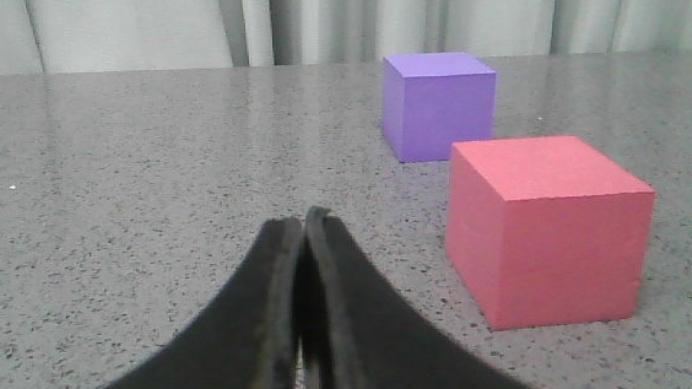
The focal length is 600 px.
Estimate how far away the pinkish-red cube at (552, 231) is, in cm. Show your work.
True size ~ 8.6 cm
Opposite edges: (446, 237), (650, 226)
Size in pixels = sqrt((650 - 446)**2 + (237 - 226)**2) = 204 px
Depth = focal length * true size / size in pixels = 600 * 8.6 / 204 = 25.3 cm
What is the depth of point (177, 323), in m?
0.253
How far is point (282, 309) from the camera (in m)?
0.083
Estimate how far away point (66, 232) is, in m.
0.327
